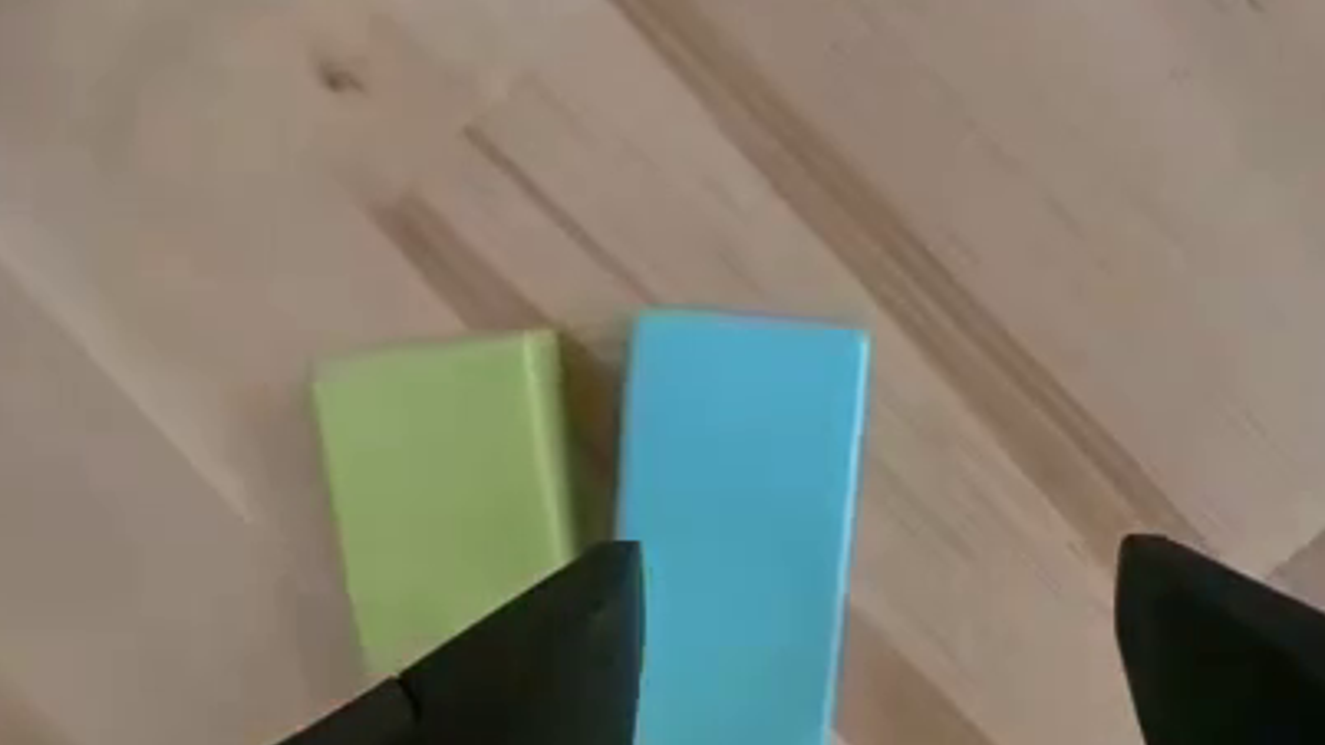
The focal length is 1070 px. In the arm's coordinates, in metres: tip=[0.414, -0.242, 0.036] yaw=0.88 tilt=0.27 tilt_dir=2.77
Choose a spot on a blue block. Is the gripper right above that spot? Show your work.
Blue block: at (743, 545)
Going straight down, the gripper lands at: (894, 504)
Offset right in the image: about -0.019 m
Offset up in the image: about -0.002 m
Image right, in the arm's axes = (cos(yaw), sin(yaw)) = (cos(0.88), sin(0.88)) = (0.637, 0.771)
Image up, in the arm's axes = (-sin(yaw), cos(yaw)) = (-0.771, 0.637)
Move = offset right * image right + offset up * image up = -0.019 * (0.637, 0.771) + (-0.002) * (-0.771, 0.637) = (-0.011, -0.016) m
Goal = tip + move = (0.414, -0.242) + (-0.011, -0.016) = (0.403, -0.258) m
Distance to move = sqrt((-0.011)^2 + (-0.016)^2) = 0.019 m
Lined up (within 0.02 m)? 0.019 < 0.02, so yes
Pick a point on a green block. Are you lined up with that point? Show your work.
Green block: at (446, 492)
Going straight down, the gripper lands at: (894, 504)
Offset right in the image: about -0.057 m
Offset up in the image: about 0.003 m
Image right, in the arm's axes = (cos(yaw), sin(yaw)) = (cos(0.88), sin(0.88)) = (0.637, 0.771)
Image up, in the arm's axes = (-sin(yaw), cos(yaw)) = (-0.771, 0.637)
Move = offset right * image right + offset up * image up = -0.057 * (0.637, 0.771) + 0.003 * (-0.771, 0.637) = (-0.039, -0.042) m
Goal = tip + move = (0.414, -0.242) + (-0.039, -0.042) = (0.375, -0.284) m
Distance to move = sqrt((-0.039)^2 + (-0.042)^2) = 0.057 m
Lined up (within 0.02 m)? 0.057 >= 0.02, so no
